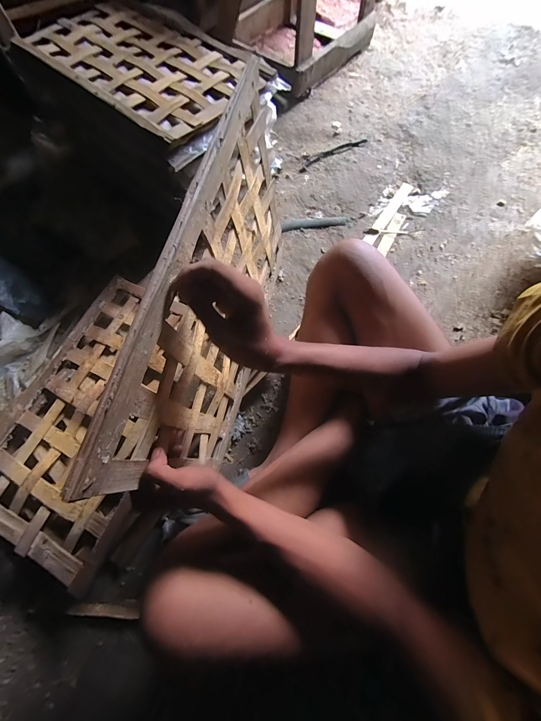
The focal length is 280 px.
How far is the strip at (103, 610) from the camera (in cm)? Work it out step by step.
Endpoints: (67, 611), (139, 611)
Real size ~ 13.0 cm
Size in the image = 139 - 67 = 72 px
Depth = focal length * real size / size in the image = 280 * 13.0 / 72 = 50.6 cm
